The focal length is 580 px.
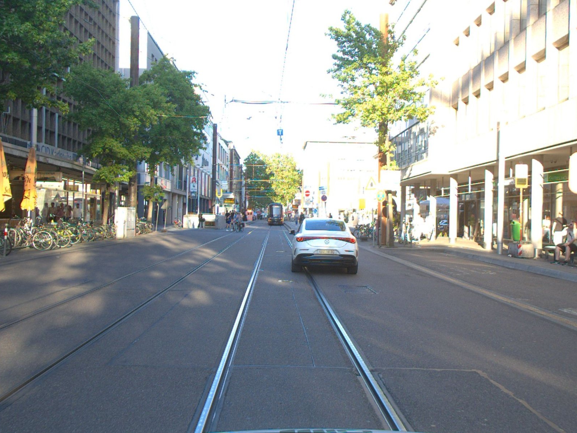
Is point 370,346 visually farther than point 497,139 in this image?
No

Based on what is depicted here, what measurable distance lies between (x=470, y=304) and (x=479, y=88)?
65.6 ft

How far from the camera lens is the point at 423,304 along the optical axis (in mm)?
10538

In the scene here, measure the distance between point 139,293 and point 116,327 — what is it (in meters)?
3.54

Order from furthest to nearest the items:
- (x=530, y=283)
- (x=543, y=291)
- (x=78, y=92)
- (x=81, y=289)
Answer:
(x=78, y=92), (x=530, y=283), (x=543, y=291), (x=81, y=289)

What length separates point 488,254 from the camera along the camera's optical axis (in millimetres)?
23117

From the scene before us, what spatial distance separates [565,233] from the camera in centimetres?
1952

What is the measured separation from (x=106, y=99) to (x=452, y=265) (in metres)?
19.2

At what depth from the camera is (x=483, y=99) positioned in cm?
2772

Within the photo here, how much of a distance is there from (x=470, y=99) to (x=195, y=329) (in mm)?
25030

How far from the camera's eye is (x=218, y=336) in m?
7.38

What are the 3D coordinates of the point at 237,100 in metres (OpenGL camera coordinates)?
(-3.04, 6.54, -34.50)

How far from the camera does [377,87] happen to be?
30.4 meters

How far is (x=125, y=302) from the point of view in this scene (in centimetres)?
1037

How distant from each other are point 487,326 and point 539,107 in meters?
16.4

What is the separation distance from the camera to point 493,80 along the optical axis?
26682 mm

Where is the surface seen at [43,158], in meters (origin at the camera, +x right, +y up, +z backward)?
(-10.80, 2.42, -25.77)

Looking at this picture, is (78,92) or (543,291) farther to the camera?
(78,92)

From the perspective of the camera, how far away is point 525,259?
64.8 ft

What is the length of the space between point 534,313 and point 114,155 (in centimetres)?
2490

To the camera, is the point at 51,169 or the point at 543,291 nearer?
the point at 543,291

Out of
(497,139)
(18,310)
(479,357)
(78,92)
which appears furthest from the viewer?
(78,92)

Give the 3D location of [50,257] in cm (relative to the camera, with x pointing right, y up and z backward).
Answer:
(-752, -124, -1846)
